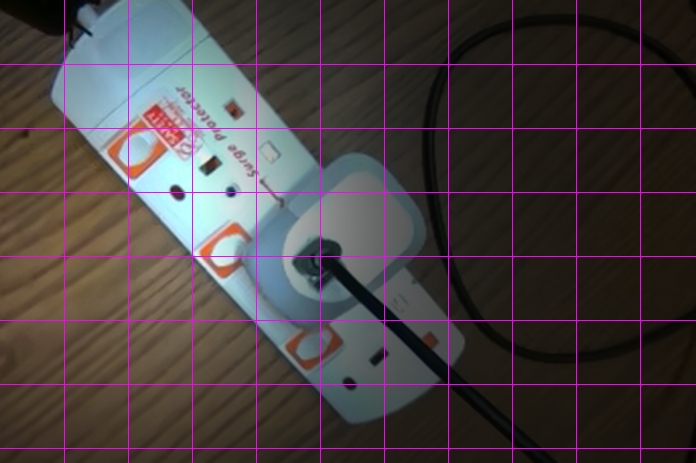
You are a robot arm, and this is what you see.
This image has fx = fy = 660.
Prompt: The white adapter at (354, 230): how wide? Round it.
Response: 2 inches.

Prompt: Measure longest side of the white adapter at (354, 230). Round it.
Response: 3 inches.

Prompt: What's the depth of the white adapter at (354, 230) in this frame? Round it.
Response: 10 inches.

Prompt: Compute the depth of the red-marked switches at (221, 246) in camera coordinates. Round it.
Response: 11 inches.

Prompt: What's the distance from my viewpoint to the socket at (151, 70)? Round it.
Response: 10 inches.

